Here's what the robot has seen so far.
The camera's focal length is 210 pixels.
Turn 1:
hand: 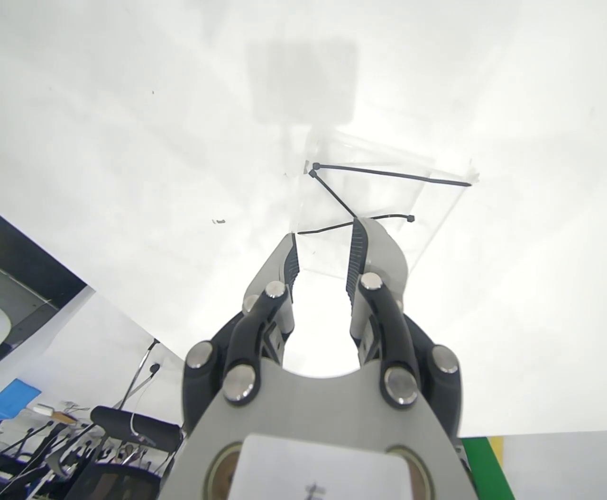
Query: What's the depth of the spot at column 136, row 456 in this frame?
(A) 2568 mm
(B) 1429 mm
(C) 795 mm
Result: A
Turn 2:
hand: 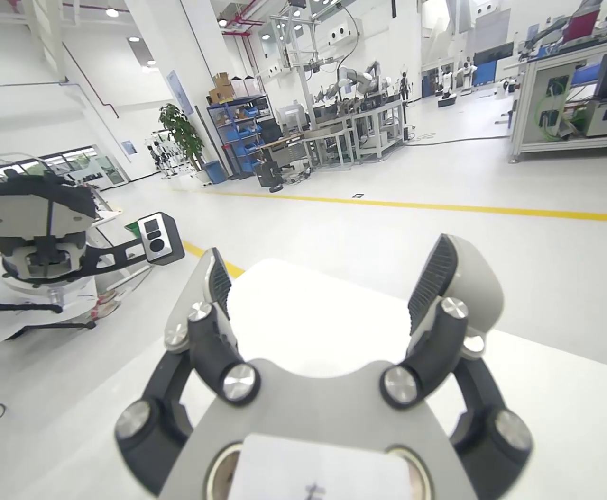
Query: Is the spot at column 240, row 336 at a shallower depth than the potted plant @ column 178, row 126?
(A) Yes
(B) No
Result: A
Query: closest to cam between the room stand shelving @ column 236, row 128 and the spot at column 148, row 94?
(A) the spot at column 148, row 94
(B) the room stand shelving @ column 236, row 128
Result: B
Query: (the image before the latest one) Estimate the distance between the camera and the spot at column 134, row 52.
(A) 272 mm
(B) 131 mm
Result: B
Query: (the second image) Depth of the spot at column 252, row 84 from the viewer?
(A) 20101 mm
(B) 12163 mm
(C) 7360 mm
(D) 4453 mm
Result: D
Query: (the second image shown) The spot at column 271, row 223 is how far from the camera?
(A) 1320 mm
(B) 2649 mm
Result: B
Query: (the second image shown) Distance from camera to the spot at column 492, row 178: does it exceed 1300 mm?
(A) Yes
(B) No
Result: A
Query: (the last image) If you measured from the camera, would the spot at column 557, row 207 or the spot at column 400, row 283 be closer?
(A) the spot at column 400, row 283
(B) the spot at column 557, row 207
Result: A
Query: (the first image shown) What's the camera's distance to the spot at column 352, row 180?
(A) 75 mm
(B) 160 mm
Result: B
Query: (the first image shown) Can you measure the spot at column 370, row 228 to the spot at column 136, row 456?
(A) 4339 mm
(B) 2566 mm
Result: A
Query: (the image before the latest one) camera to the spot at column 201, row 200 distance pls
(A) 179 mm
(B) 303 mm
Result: A
